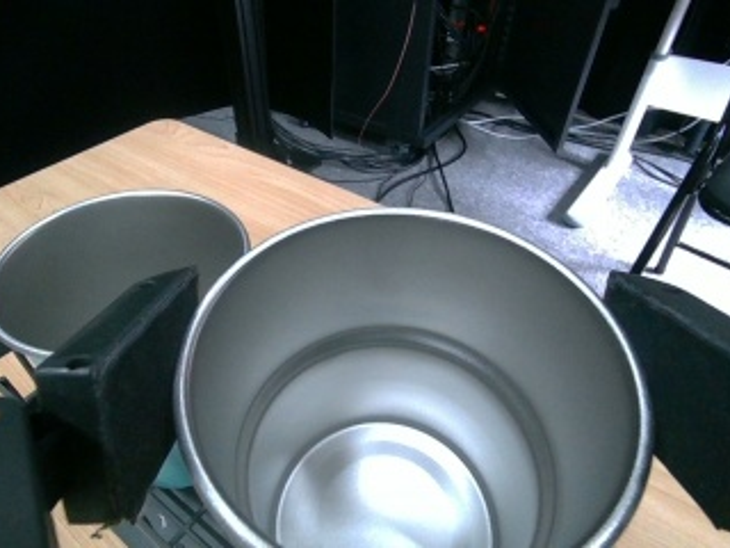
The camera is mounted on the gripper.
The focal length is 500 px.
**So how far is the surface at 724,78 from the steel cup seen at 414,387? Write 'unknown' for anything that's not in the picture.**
1670 mm

